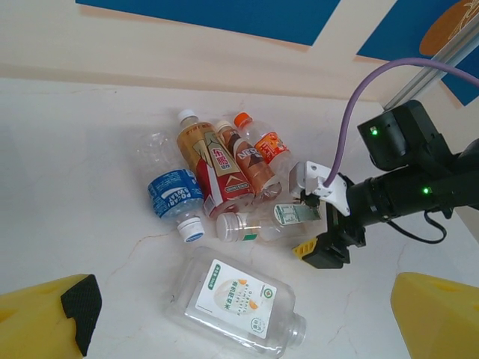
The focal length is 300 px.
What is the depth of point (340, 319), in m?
0.420
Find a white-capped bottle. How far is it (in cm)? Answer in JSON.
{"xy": [175, 194], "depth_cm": 37.1}
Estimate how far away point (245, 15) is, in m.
0.487
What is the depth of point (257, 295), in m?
0.343
